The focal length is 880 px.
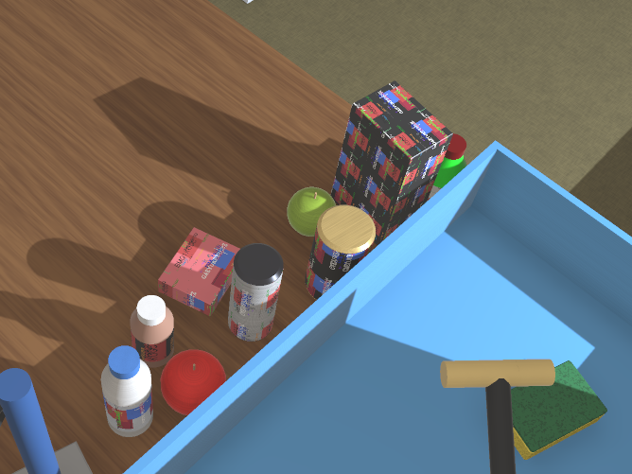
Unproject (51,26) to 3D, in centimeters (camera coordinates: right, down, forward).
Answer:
(-38.5, -30.6, 126.7)

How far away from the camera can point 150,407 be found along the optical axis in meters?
0.918

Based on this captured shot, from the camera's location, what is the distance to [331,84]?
2.175 m

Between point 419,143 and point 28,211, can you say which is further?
point 28,211

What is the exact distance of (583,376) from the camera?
105.1 cm

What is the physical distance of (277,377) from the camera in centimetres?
96.7

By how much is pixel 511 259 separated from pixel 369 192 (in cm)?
21.0

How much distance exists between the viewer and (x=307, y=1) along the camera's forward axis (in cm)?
233.6

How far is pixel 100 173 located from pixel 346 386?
42.1cm

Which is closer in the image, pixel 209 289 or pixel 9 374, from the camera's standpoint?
pixel 9 374

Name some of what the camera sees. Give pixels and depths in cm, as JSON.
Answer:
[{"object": "sponge", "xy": [553, 411], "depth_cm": 98.6}, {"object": "hammer", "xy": [499, 397], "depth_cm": 88.4}, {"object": "box", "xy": [200, 272], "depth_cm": 103.3}]

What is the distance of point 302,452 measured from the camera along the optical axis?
3.122 feet

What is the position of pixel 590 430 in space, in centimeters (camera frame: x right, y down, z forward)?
(31.0, 21.9, 101.2)

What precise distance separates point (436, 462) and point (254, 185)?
41.9 centimetres

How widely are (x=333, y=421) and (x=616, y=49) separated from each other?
1748 millimetres

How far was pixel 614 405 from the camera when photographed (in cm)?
103.5

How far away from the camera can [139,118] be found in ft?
3.905
